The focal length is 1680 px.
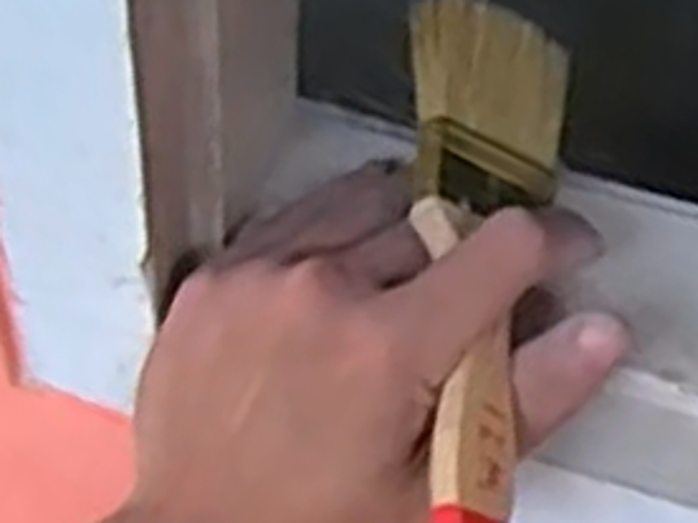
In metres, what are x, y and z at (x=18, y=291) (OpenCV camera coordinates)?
(-0.094, 0.009, 0.472)

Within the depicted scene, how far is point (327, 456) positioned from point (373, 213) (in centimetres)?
7.4

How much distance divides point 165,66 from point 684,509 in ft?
0.589

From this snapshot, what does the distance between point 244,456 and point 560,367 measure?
8.4 centimetres

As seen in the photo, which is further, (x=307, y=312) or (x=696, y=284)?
(x=696, y=284)

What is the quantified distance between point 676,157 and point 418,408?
3.022 feet

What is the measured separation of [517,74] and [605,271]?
60 mm

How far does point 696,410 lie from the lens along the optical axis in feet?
1.504

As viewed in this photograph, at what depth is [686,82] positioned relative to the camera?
1.317 m

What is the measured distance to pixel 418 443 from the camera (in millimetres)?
426

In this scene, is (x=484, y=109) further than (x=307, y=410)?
Yes

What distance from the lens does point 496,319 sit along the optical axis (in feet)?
1.411

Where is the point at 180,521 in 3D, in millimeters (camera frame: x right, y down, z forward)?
(-44, 69, 440)

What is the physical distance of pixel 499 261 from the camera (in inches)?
16.68

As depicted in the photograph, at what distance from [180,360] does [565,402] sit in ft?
0.335

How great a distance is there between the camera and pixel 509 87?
1.546 feet

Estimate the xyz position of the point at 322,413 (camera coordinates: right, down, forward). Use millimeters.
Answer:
(-7, 38, 421)

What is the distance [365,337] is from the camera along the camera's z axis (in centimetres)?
41.8

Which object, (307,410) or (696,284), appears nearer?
(307,410)

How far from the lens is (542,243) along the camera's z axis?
0.427 m

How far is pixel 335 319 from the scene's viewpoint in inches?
16.51
